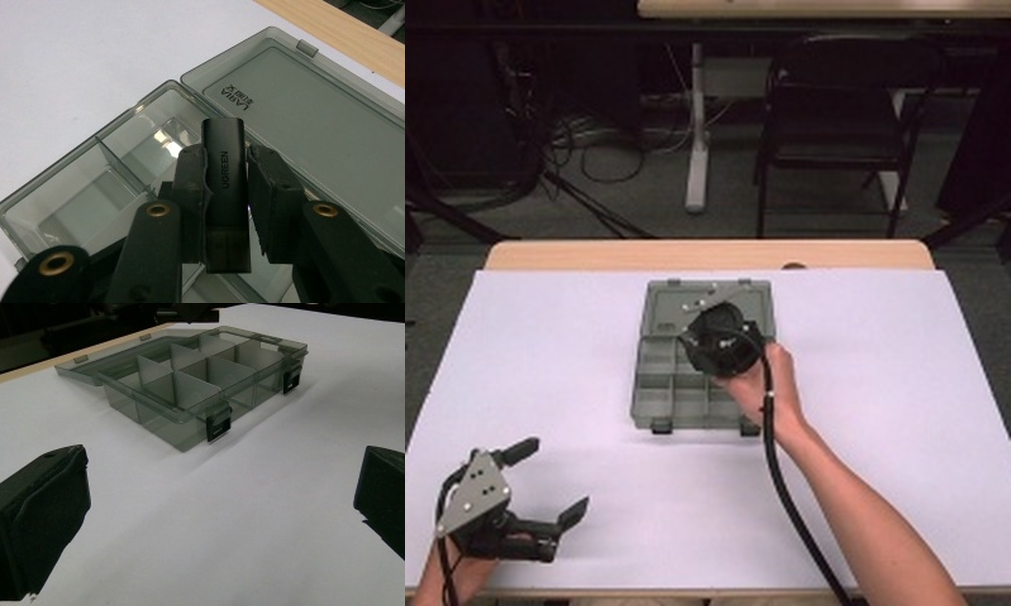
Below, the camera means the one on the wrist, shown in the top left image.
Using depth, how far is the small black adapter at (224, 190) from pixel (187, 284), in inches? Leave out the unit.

3.9

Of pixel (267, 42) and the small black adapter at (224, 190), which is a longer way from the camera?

pixel (267, 42)

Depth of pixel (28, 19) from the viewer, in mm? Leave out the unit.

266

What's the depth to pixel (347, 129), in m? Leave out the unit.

0.222

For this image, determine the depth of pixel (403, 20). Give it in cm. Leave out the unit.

123.7

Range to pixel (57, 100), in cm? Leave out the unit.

22.4

